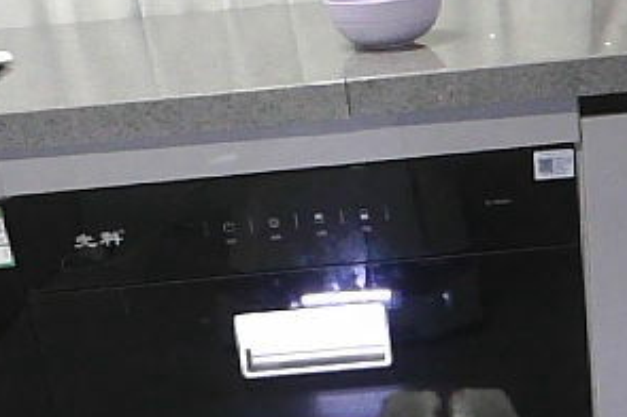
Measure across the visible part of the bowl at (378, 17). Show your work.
Physical size ≈ 11.8 cm
Endpoints: (332, 22), (440, 12)
Size in the image = √((440 − 332)² + (22 − 12)²) = 108 px
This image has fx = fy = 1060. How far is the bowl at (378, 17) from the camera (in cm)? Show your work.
Distance = focal length × physical size ÷ size in the image = 1060 × 11.8 ÷ 108 = 115.8 cm
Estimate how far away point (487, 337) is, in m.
1.140
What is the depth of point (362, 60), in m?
1.111
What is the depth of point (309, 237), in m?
1.103
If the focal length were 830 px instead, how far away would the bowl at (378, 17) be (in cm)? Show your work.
Distance = focal length × physical size ÷ size in the image = 830 × 11.8 ÷ 108 = 90.7 cm
